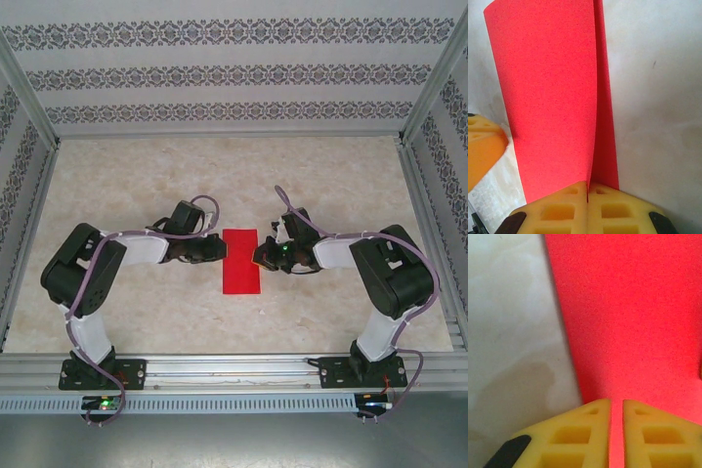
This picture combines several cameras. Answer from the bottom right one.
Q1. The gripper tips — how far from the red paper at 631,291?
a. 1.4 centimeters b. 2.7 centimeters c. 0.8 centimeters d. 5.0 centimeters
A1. d

